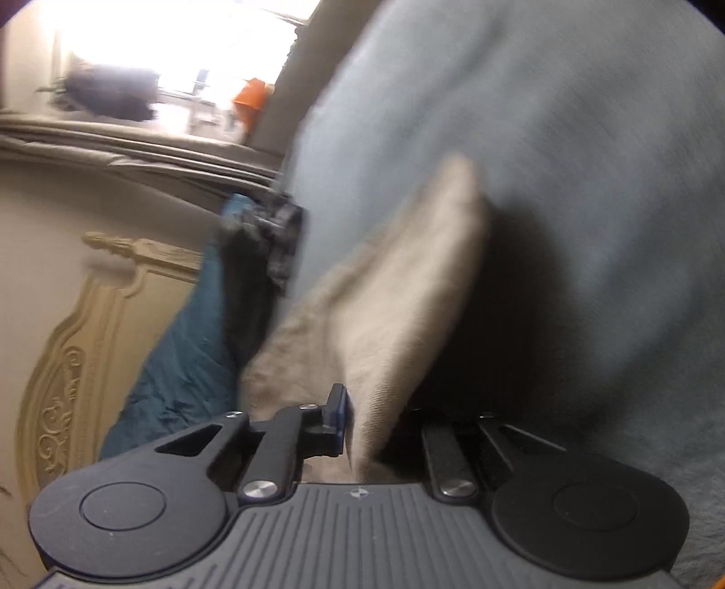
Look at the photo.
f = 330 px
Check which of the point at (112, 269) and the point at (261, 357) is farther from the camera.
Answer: The point at (112, 269).
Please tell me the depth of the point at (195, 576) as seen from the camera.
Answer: 3.4 cm.
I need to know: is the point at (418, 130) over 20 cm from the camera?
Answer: Yep.
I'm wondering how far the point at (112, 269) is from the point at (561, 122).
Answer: 169.1 cm.
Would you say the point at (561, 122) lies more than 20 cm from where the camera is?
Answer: Nope.
